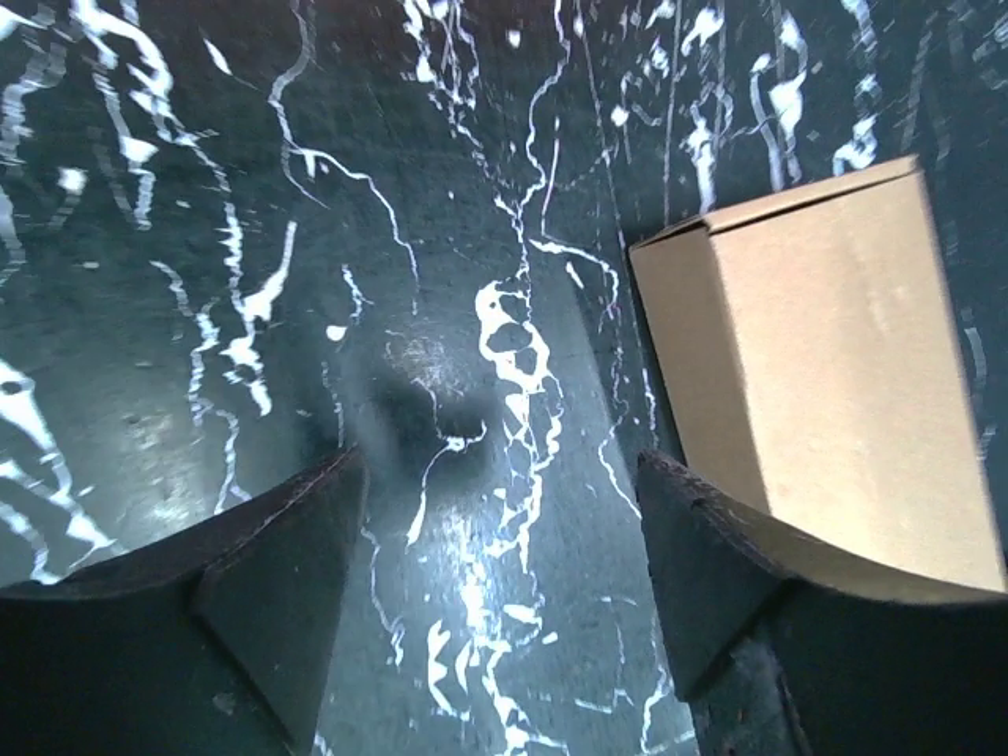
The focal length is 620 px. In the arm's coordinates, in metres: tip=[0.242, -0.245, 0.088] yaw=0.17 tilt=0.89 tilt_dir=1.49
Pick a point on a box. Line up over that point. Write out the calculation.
Box: at (796, 306)
Where the gripper would land: (438, 434)
Error right in the picture ≈ 0.109 m
Error up in the picture ≈ 0.045 m
Picture right, in the arm's axes = (cos(yaw), sin(yaw)) = (cos(0.17), sin(0.17)) = (0.986, 0.169)
Picture up, in the arm's axes = (-sin(yaw), cos(yaw)) = (-0.169, 0.986)
Move = error right × picture right + error up × picture up = 0.109 × (0.986, 0.169) + 0.045 × (-0.169, 0.986) = (0.100, 0.063) m
New position = tip + move = (0.242, -0.245) + (0.100, 0.063) = (0.342, -0.182) m
Distance to move = √(0.100² + 0.063²) = 0.118 m
Already lined up (within 0.02 m)? 0.118 ≥ 0.02, so no
